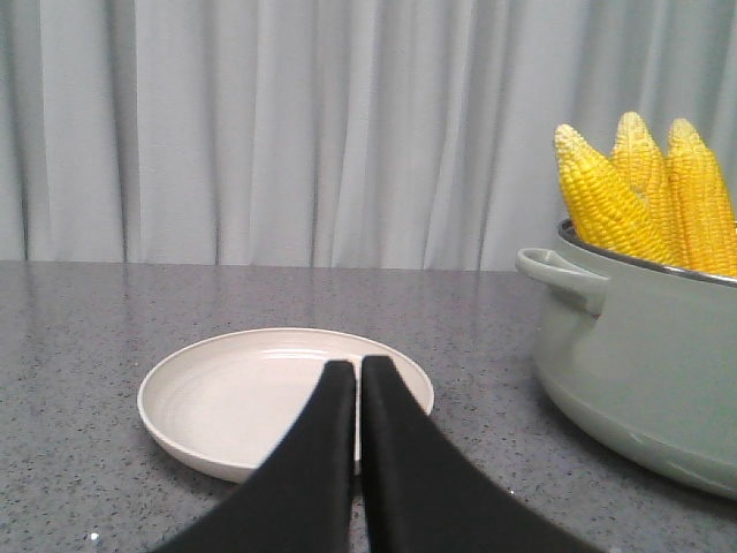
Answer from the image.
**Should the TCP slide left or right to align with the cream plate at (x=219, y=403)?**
Left

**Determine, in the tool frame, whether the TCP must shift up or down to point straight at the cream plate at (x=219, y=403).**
Down

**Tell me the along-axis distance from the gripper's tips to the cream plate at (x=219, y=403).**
~23.7 cm

